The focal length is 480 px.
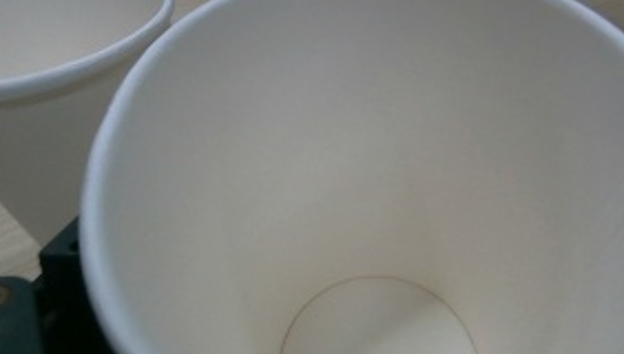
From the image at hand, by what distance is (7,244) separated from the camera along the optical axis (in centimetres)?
22.7

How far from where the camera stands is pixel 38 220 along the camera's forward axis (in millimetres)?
170

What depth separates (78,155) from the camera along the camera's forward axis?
148 mm

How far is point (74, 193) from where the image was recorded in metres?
0.158

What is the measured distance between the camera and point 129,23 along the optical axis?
0.186m

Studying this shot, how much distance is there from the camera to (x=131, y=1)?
0.598 ft

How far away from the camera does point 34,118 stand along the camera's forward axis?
134 millimetres

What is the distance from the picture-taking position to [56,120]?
0.448 ft

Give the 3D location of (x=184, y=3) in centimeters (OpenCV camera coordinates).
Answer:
(-11.4, -15.6, 42.6)

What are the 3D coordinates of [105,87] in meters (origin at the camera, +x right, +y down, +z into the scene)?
(-0.059, -0.026, 0.138)

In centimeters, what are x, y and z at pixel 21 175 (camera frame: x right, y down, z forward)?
(-8.9, 0.0, 15.0)

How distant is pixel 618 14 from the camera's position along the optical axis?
36.2 cm
